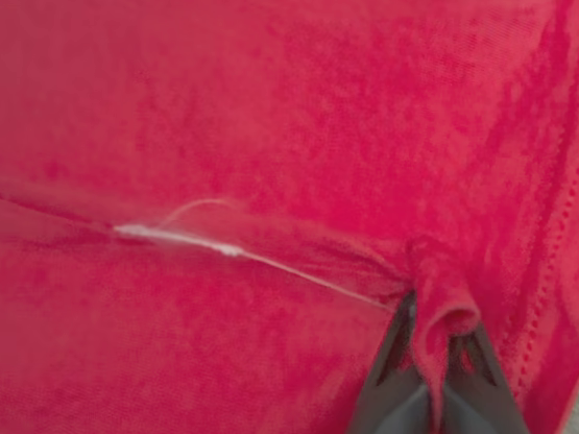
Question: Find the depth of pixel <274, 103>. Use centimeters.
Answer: 12.3

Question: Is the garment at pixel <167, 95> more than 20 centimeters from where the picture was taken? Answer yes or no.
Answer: No.

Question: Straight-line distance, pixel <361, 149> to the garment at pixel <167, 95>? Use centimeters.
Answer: 5.0

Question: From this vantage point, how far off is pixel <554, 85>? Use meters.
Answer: 0.102

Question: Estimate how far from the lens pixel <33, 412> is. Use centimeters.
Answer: 11.9

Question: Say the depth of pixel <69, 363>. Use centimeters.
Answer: 12.0

